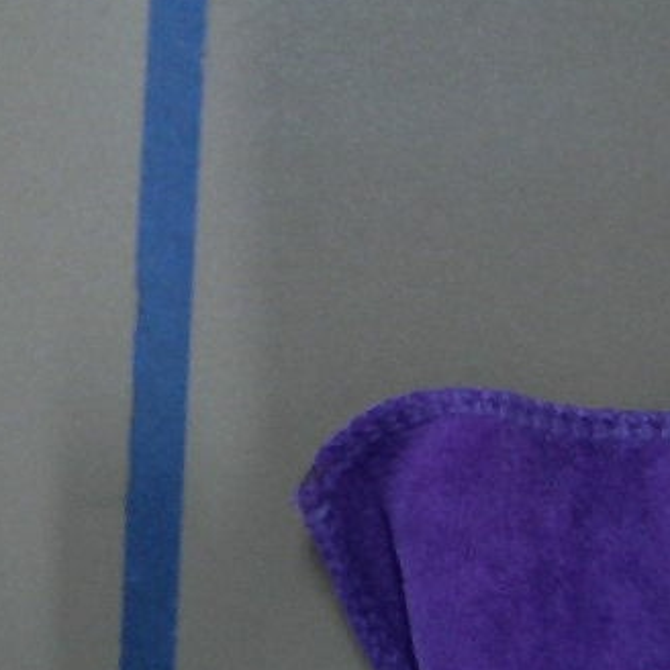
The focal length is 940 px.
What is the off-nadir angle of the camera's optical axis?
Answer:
2 degrees.
